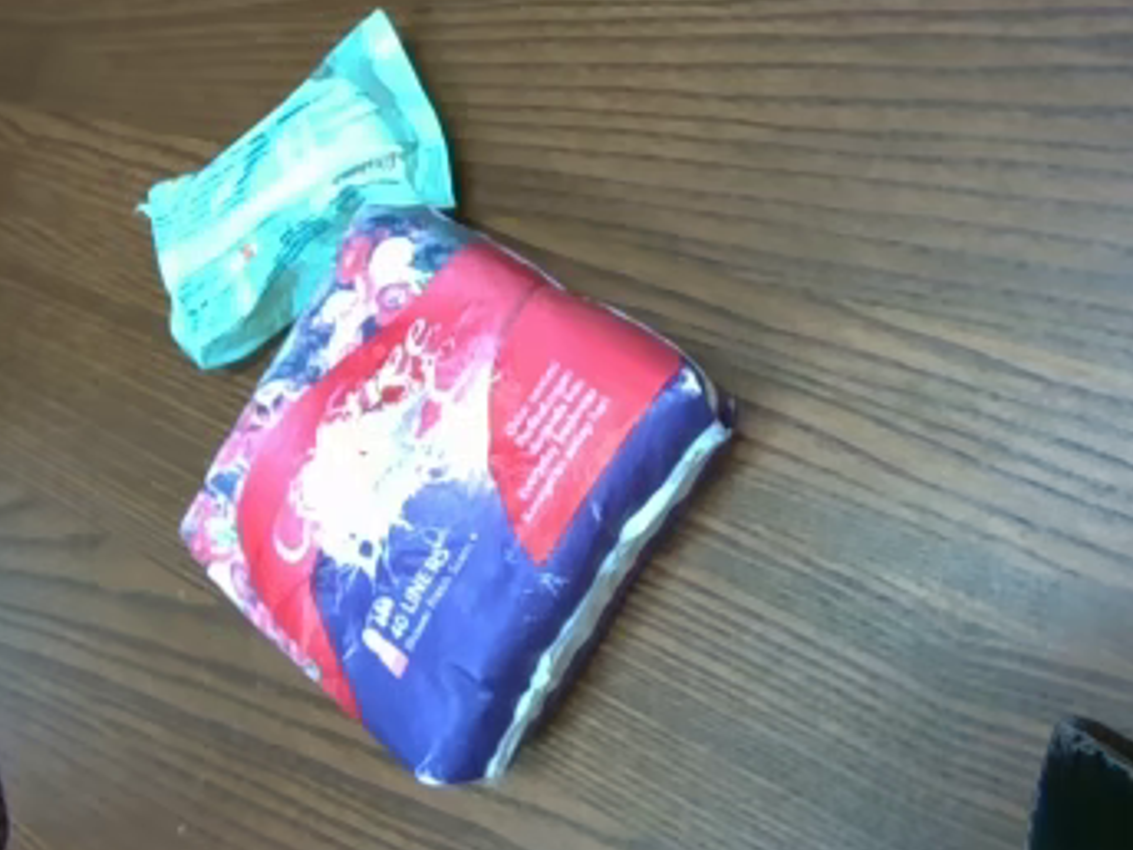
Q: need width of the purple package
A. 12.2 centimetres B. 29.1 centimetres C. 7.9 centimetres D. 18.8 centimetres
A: A
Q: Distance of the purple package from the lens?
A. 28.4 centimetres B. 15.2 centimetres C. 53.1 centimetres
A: A
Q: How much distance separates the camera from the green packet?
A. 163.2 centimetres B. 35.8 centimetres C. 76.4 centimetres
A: B
